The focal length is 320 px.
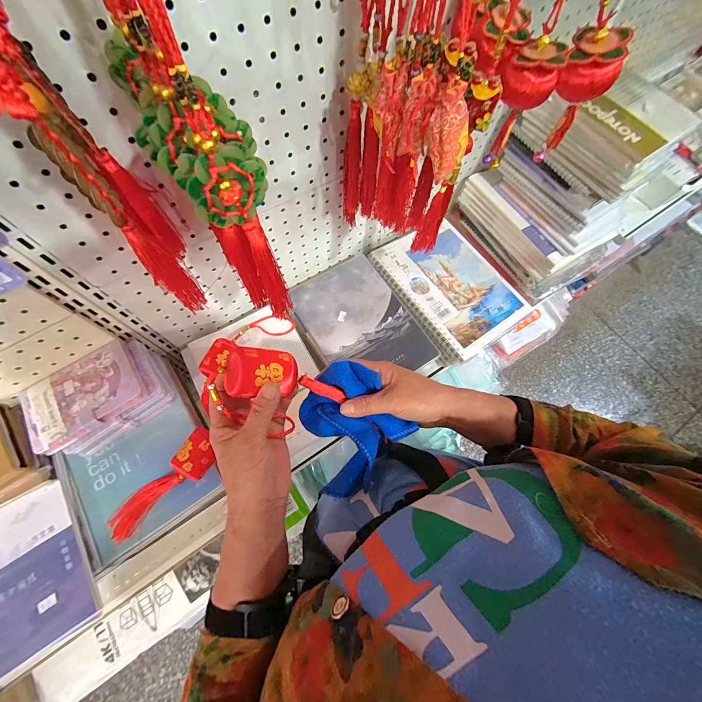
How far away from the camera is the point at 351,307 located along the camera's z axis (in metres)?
0.601

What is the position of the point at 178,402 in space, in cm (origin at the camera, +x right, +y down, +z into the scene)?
(-27.2, 8.1, 50.4)

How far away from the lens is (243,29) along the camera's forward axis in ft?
0.890

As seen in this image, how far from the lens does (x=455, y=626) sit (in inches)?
7.53

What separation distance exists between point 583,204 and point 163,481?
2.603 feet

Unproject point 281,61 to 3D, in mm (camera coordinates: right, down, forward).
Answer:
(-66, -276, 306)

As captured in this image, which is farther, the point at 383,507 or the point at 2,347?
the point at 2,347

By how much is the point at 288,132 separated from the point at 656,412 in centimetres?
178.1

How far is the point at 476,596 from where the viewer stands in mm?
202

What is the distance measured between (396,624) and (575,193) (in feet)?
2.129

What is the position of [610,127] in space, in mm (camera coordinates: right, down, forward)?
(378, -326, 466)

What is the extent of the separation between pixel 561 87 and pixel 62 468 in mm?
777

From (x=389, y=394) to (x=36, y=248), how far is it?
38.6 cm

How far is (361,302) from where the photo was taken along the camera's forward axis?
60.4 cm

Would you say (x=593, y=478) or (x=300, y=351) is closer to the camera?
(x=593, y=478)

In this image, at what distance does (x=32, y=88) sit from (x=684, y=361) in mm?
2126

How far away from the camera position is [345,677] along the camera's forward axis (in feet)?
0.601

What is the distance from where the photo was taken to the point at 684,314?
155.5 centimetres

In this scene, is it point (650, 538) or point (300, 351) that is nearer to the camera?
point (650, 538)

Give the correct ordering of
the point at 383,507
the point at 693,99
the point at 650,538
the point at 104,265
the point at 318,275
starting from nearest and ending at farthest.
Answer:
the point at 650,538
the point at 383,507
the point at 104,265
the point at 318,275
the point at 693,99

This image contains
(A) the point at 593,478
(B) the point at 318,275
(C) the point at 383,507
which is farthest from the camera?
(B) the point at 318,275

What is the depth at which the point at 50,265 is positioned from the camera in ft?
1.118

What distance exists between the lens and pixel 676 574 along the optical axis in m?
0.172
